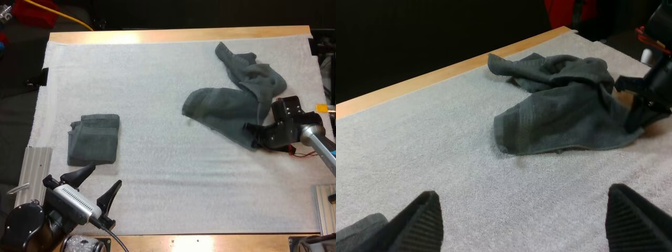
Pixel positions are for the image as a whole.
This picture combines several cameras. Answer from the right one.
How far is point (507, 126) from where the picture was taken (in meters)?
0.547

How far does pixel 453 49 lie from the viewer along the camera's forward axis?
100.3cm

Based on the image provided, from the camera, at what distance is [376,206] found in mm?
497

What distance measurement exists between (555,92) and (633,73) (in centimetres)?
27.5

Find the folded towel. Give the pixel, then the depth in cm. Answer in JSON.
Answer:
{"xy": [357, 231], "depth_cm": 41.3}

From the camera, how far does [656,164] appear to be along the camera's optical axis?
21.35 inches

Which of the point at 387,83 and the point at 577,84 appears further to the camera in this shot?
the point at 387,83

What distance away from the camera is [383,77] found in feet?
3.020

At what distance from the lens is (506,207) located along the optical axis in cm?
48.6

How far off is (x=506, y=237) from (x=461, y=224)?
0.228 feet

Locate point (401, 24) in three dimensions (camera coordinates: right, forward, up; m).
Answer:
(-0.311, 0.914, 0.306)

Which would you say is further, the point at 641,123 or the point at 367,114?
the point at 367,114

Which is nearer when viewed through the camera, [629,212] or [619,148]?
[629,212]

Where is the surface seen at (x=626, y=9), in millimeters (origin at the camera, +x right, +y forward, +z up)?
(433, 1216, 463)

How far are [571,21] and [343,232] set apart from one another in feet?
3.862

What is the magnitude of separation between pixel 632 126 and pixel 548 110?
0.481ft

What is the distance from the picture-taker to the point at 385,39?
2.962 ft

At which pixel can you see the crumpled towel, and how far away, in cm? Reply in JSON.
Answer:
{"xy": [562, 116], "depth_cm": 56.5}

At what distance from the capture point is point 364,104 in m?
0.696
